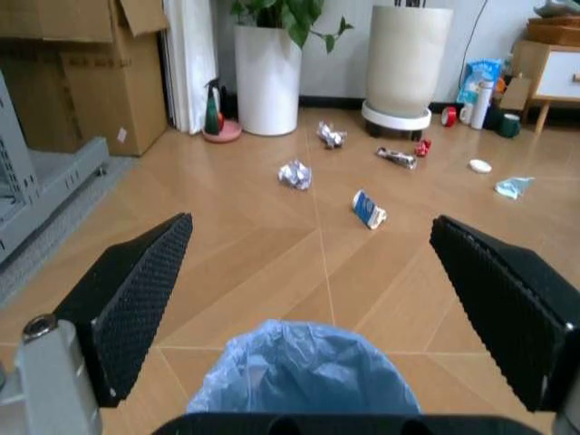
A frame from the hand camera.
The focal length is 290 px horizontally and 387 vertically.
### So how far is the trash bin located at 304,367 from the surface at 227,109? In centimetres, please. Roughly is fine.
165

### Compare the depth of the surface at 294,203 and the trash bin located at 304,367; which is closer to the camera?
trash bin located at 304,367

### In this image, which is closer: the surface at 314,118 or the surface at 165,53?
surface at 165,53

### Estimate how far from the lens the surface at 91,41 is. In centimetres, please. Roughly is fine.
111

